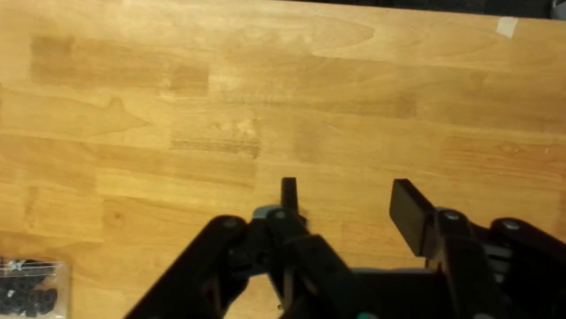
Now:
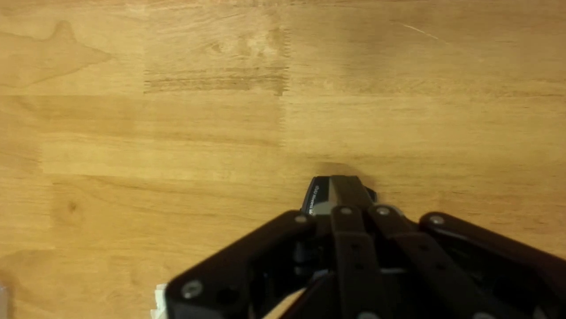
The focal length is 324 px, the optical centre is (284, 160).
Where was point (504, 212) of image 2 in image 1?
[375, 233]
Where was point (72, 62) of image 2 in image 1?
[121, 124]
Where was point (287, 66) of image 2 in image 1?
[260, 142]
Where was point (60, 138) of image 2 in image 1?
[110, 171]
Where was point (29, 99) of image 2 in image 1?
[89, 145]
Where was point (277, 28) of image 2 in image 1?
[255, 119]
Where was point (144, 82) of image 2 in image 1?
[170, 142]
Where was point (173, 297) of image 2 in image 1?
on the gripper
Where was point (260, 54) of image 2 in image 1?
[244, 133]
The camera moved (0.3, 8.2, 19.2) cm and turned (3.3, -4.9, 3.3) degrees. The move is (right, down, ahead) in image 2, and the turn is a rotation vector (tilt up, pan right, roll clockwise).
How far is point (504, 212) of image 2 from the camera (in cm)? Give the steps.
In image 1: (375, 233)
Lens distortion: small
Corrected for the turn = (375, 233) rotated by (-3.3, 4.9, -3.3) degrees = (412, 249)
Shift in x = 412 - 504 = -92 px
Pixels from centre = 412 - 284 = 128 px
Depth = (focal length * move right - pixels from centre * move ahead) / shift = (324 * 0.3 - 128 * 19.2) / (-92) = (97.2 - 2457.6) / (-92) = -2360.4 / (-92) = 25.7 cm
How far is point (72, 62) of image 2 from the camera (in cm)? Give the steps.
In image 1: (121, 124)
Lens distortion: small
Corrected for the turn = (121, 124) rotated by (-3.3, 4.9, -3.3) degrees = (154, 152)
Shift in y = 152 - 62 = 90 px
Pixels from centre = 152 - 160 = -8 px
Depth = (focal length * move down - pixels from centre * move ahead) / shift = (324 * 8.2 - (-8) * 19.2) / 90 = (2656.8 - (-153.6)) / 90 = 2810.4 / 90 = 31.2 cm
